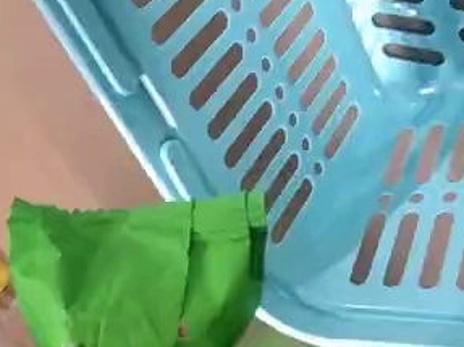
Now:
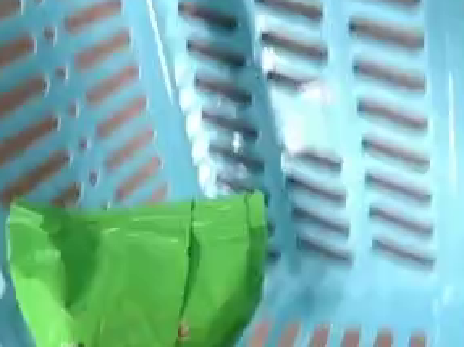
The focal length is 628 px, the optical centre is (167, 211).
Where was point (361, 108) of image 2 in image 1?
out of view
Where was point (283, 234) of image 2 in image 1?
[443, 34]
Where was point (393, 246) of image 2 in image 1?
out of view
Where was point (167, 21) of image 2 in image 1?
out of view
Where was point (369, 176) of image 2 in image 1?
out of view
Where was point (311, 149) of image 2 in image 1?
out of view
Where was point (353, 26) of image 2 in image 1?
out of view
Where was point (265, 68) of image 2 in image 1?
out of view
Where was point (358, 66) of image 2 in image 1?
out of view
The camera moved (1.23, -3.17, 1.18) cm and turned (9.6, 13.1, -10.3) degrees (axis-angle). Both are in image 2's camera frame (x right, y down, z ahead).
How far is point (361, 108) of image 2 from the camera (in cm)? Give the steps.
Same point in image 1: out of view, so can't triangulate
Estimated depth ≈ 33.2 cm
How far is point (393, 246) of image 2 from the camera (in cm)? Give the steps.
Same point in image 1: out of view, so can't triangulate
Estimated depth ≈ 36.2 cm
